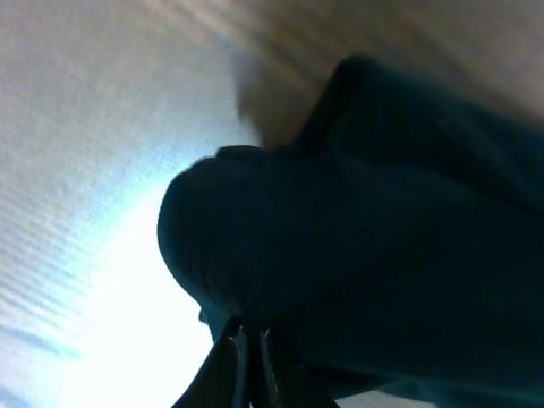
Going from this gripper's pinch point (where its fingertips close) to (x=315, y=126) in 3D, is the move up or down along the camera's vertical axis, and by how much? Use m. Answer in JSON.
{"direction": "up", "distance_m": 0.071}

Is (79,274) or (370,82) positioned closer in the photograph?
(370,82)

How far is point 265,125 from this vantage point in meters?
0.178

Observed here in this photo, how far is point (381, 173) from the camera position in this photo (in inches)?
7.55

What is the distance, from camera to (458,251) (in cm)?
20.4

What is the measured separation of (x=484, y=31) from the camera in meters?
0.171

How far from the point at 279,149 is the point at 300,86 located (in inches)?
1.21

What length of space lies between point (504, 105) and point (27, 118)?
0.754ft

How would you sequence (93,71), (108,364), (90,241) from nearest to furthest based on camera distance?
1. (93,71)
2. (90,241)
3. (108,364)

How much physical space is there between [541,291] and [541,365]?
45 millimetres

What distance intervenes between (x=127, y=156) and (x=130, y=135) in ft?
0.036

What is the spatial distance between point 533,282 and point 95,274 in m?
0.240

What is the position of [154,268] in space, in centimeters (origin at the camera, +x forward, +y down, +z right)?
(19.5, 3.4, -6.3)

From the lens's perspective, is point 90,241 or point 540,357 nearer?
point 90,241

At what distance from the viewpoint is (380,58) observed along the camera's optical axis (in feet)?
0.564

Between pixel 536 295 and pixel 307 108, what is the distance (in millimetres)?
165

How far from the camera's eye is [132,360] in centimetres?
21.0

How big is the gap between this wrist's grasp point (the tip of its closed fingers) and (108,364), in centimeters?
15.8

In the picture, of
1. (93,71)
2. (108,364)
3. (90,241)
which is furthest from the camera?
(108,364)

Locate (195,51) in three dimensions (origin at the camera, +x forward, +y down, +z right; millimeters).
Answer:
(168, -70, -35)

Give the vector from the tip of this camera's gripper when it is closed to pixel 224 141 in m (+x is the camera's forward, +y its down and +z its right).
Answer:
(0.084, -0.065, -0.018)

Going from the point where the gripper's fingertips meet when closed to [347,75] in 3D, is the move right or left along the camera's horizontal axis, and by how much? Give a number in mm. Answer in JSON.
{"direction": "right", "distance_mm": 40}

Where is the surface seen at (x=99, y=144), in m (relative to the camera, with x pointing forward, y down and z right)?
(0.177, -0.029, -0.085)

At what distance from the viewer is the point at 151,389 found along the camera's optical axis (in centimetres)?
21.6

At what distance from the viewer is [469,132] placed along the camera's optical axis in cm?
18.4

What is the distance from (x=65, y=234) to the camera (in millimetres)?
188

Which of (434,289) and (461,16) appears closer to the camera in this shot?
(461,16)
